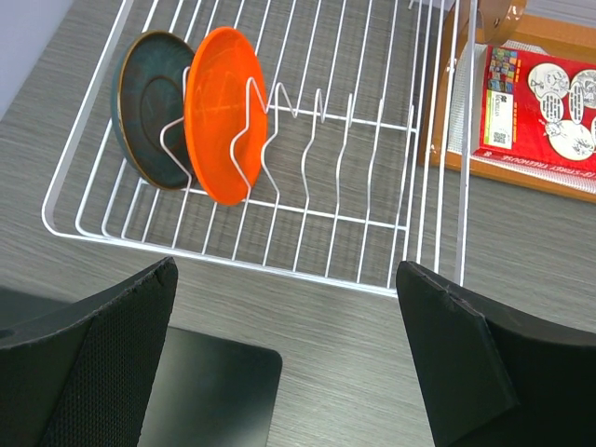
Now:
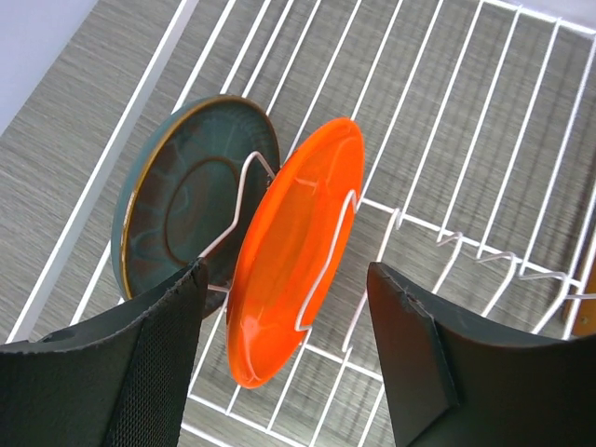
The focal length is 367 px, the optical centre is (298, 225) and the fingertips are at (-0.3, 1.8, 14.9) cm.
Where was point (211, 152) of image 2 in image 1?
[155, 72]
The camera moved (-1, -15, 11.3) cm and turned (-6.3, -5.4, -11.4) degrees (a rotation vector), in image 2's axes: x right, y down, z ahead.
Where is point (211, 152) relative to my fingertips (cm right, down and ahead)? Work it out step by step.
Match in image 1: (155, 72)
Lens distortion: small
With the camera's turn undone = (155, 72) rotated by (6.3, 5.4, 11.4) degrees = (224, 4)
Parallax in y = 4 - 152 = -148 px
Pixels from centre = 4 - 225 = -221 px
Depth = (focal length * move down - pixels from centre * move ahead) / parallax = (367 * (-15) - (-221) * 11.3) / (-148) = (-5505 - (-2497.3)) / (-148) = -3007.7 / (-148) = 20.3 cm
Right of the camera = (x - centre x) * depth / focal length = (211 - 298) * 20.3 / 367 = -4.8 cm
Down from the camera = (y - centre y) * depth / focal length = (152 - 225) * 20.3 / 367 = -4.0 cm
From the fingertips = (right, down, depth) - fingertips = (-4.8, -4.0, 20.3) - (-0.3, 1.8, 14.9) = (-4.5, -5.8, 5.4) cm
Between the fingers? no
